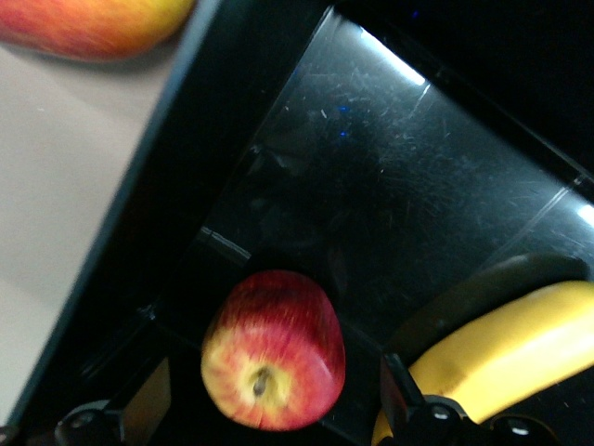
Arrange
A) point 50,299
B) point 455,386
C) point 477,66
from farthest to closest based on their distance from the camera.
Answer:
point 50,299 > point 455,386 > point 477,66

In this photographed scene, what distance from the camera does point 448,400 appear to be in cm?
12.3

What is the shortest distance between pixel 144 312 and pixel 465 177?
203 mm

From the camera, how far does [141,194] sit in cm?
10.8

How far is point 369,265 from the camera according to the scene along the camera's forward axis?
0.666 ft

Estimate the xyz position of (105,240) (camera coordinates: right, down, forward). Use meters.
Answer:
(-0.058, 0.004, 0.106)

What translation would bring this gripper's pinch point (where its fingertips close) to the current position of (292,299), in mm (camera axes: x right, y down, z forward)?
(7, -28, 6)

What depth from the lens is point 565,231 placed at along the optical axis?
0.18m

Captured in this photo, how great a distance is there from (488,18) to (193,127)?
13.5cm

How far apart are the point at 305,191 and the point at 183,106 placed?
0.337ft

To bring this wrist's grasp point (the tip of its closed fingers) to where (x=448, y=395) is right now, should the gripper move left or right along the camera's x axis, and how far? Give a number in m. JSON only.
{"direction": "right", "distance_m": 0.086}

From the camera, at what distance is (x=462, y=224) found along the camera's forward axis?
0.19m

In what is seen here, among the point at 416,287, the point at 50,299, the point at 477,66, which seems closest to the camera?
the point at 477,66

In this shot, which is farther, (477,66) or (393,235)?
(393,235)

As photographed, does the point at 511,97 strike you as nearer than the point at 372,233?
Yes

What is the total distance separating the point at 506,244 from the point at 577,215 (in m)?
0.04

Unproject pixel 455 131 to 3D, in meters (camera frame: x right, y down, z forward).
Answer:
(0.075, -0.046, 0.172)

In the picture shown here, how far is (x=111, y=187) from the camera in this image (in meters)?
0.21

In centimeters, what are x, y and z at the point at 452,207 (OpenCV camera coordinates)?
(7.9, -1.0, 18.6)

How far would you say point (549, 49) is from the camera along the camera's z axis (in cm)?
15.4

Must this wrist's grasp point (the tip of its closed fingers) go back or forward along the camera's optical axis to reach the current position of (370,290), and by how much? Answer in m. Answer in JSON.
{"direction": "forward", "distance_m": 0.044}

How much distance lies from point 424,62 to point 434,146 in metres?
0.04

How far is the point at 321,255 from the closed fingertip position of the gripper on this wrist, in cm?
6.5

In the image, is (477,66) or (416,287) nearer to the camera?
(477,66)

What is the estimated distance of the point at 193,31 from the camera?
0.268ft

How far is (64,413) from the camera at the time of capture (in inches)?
6.47

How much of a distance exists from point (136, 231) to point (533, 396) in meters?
0.25
